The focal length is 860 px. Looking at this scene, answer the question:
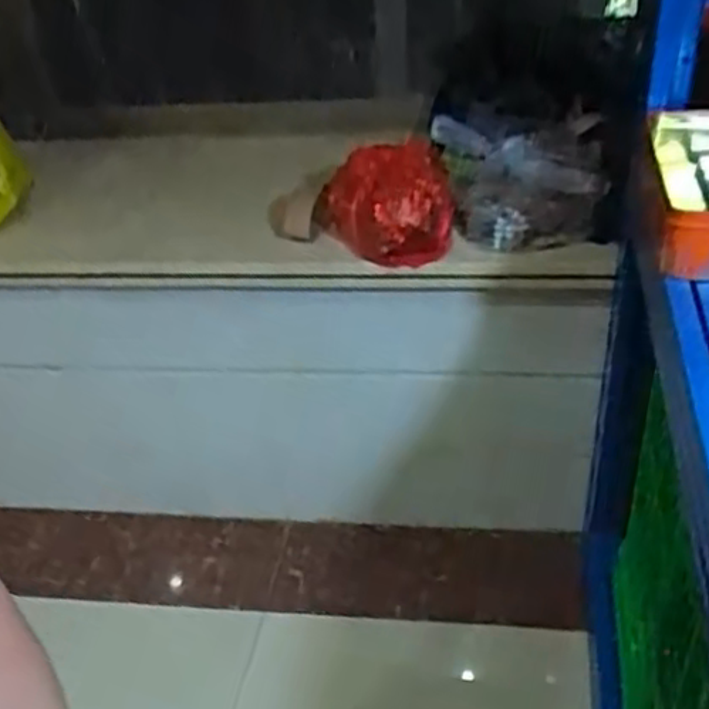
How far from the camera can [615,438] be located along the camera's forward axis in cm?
131.5

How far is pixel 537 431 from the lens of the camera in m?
1.368

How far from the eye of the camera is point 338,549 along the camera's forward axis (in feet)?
4.624

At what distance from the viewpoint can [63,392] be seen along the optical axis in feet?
4.718

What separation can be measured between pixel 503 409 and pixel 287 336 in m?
0.351

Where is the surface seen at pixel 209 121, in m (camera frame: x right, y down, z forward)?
(-0.263, -0.415, 1.630)

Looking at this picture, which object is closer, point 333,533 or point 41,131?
point 333,533

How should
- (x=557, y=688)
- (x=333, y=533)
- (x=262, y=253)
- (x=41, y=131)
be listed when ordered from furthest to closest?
1. (x=41, y=131)
2. (x=333, y=533)
3. (x=262, y=253)
4. (x=557, y=688)

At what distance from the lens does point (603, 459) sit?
1.348 m

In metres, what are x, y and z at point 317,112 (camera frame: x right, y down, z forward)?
(-0.063, -0.404, 1.530)

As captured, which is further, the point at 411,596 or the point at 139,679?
the point at 411,596

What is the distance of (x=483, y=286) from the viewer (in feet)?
3.835

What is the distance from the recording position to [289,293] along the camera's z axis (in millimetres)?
1231

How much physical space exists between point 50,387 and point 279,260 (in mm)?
487

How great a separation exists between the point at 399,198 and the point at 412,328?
19.9cm

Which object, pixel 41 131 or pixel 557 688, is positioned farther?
pixel 41 131

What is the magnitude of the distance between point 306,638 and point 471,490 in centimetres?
43.9

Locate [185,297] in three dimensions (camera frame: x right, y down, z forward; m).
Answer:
(-0.247, -0.079, 1.280)

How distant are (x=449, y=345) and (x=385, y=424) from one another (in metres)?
0.217

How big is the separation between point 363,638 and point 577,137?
806 mm

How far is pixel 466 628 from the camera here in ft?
4.035

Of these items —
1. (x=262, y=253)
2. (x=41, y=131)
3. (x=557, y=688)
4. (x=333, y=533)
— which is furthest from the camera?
(x=41, y=131)

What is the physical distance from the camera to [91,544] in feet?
4.653
